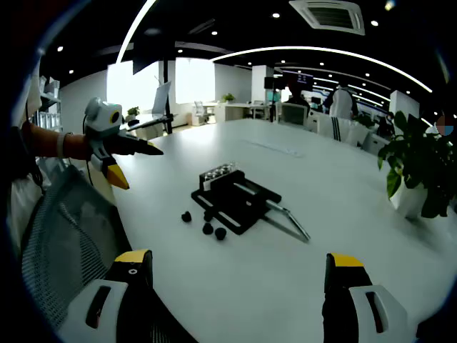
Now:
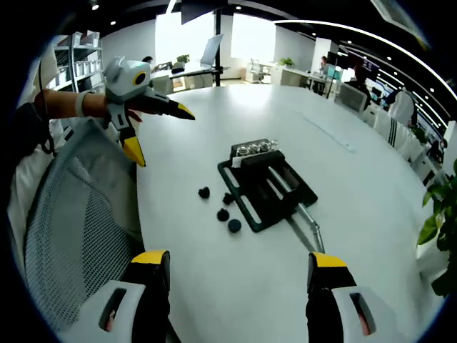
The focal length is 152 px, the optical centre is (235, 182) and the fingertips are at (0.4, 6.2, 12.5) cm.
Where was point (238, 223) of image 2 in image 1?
[223, 230]
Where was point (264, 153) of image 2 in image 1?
[227, 174]
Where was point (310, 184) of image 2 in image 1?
[271, 189]
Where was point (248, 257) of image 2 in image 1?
[240, 254]
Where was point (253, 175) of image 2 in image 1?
[223, 193]
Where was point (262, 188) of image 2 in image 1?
[233, 200]
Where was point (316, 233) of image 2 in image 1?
[289, 216]
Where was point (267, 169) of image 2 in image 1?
[233, 185]
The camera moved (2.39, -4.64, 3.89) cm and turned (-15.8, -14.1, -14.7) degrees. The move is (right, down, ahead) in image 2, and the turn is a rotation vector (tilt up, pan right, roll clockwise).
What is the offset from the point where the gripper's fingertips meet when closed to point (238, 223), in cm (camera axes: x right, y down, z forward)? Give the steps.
Match in image 1: (223, 230)
Lens distortion: small
With the camera's turn undone = (223, 230) rotated by (15.8, 14.1, 14.7) degrees = (254, 187)
Shift in y = 187 − 223 = -36 px
Pixels from centre = 187 − 182 = 5 px
Depth = (focal length × move down − pixels from centre × move ahead) ÷ shift = (152 × (-4.64) − 5 × 3.89) ÷ (-36) = (-705.28 − 19.45) ÷ (-36) = -724.73 ÷ (-36) = 20.1 cm
Right of the camera ≈ 0.3 cm
Down from the camera ≈ 5.6 cm
Offset = (right, down, depth) − fingertips = (0.3, 5.6, 20.1) − (0.4, 6.2, 12.5) = (-0.1, -0.6, 7.6) cm
Between the fingers? no
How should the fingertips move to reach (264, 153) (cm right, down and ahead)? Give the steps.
Match in image 1: (227, 174)
Lens distortion: small
With the camera's turn undone = (227, 174) rotated by (15.8, 14.1, 14.7) degrees = (273, 133)
Shift in y = 133 − 153 = -20 px
Pixels from centre = 133 − 182 = -49 px
Depth = (focal length × move down − pixels from centre × move ahead) ÷ shift = (152 × (-4.64) − (-49) × 3.89) ÷ (-20) = (-705.28 − (-190.61)) ÷ (-20) = -514.67 ÷ (-20) = 25.7 cm
Right of the camera ≈ 5.0 cm
Down from the camera ≈ -5.1 cm
Offset = (right, down, depth) − fingertips = (5.0, -5.1, 25.7) − (0.4, 6.2, 12.5) = (4.6, -11.3, 13.2) cm
Between the fingers? no
